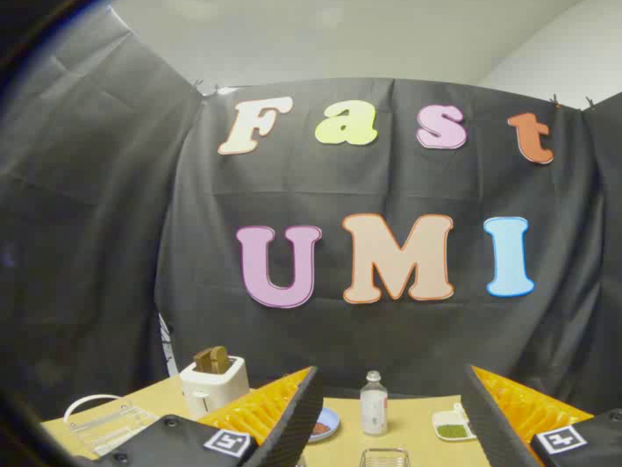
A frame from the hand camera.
Farther one, the spot at pixel (288,93) or the spot at pixel (418,104)?
Answer: The spot at pixel (288,93).
Could you work out the distance between the spot at pixel (536,72) and the spot at pixel (380,420), in centimetres?
Answer: About 293.2 centimeters.
Camera distance of the spot at pixel (380,420), in centimetres?
Answer: About 48.9 centimeters.
Between the spot at pixel (482,276) and the spot at pixel (442,129), what's closest to the camera?
Answer: The spot at pixel (482,276).
I'm wondering how far the spot at pixel (418,104) is from the spot at pixel (288,93). (in centimetres)
Answer: About 65.6 centimeters.
Can you tell how far the spot at pixel (196,296) is from the camera, in centimetres?
Answer: About 105.7 centimeters.
Estimate the camera's range to the spot at pixel (536,72). (in centimetres)
Answer: About 153.8 centimeters.
